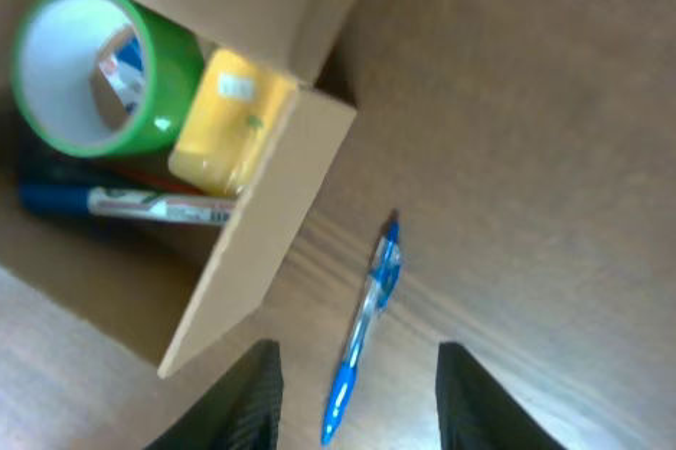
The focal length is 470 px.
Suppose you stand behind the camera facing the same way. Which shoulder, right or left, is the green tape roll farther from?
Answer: right
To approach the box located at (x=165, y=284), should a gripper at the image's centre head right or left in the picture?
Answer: left
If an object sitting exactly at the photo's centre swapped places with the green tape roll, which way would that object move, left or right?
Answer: left
